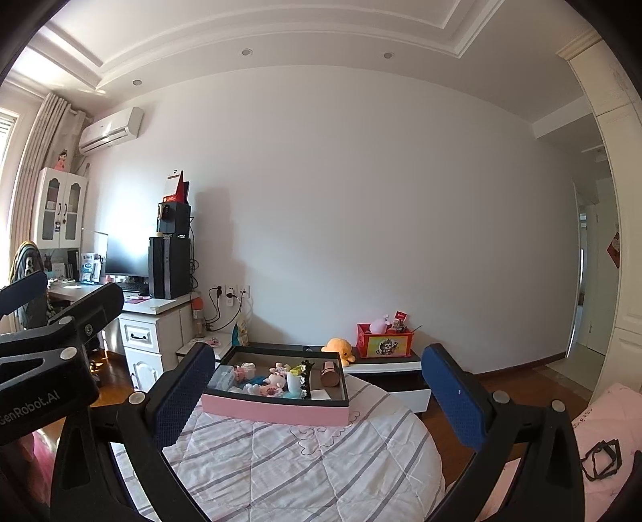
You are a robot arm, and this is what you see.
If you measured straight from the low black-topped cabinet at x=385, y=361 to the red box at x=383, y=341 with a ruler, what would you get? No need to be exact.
About 12cm.
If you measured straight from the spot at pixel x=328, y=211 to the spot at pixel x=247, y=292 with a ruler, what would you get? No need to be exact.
About 75cm.
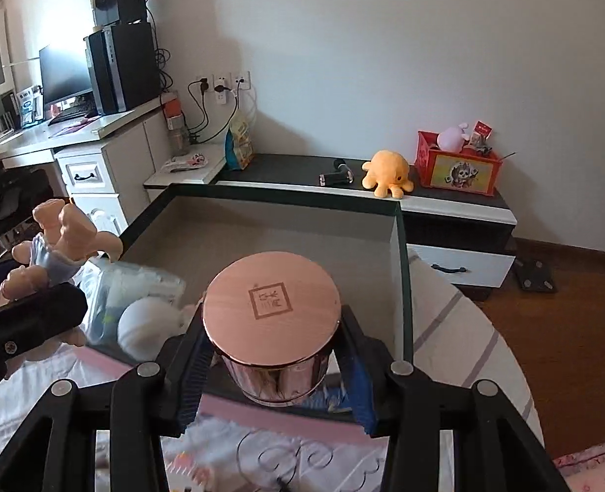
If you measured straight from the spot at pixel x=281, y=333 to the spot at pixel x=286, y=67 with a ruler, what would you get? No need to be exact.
About 124cm.
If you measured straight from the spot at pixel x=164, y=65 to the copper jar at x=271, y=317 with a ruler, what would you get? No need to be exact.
About 146cm.
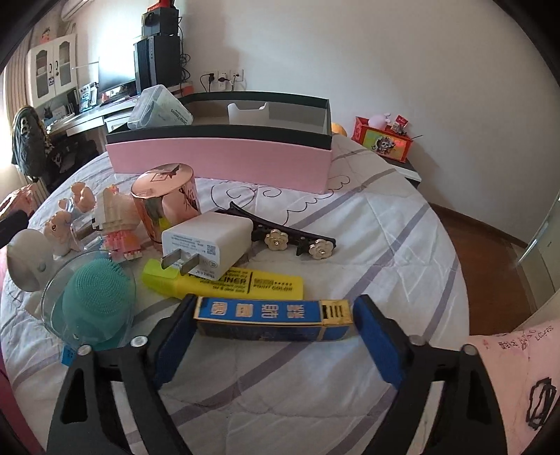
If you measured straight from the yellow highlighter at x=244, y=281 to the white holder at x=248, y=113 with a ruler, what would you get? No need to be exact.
About 22cm.
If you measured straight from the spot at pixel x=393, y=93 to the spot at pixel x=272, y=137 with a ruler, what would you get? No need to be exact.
About 132cm.
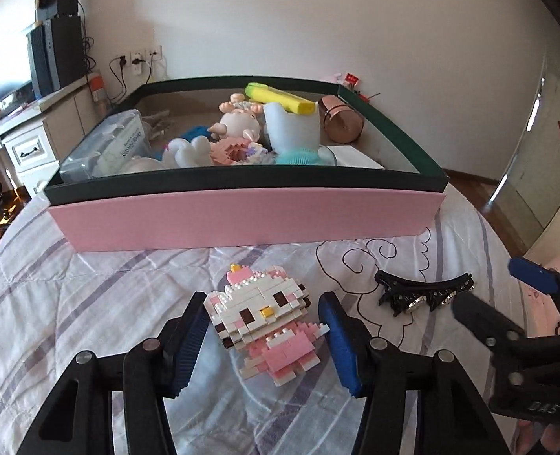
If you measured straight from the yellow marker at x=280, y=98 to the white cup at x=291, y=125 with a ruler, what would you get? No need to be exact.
About 3cm.
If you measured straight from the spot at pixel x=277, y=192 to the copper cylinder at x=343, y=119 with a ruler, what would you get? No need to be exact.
About 18cm.
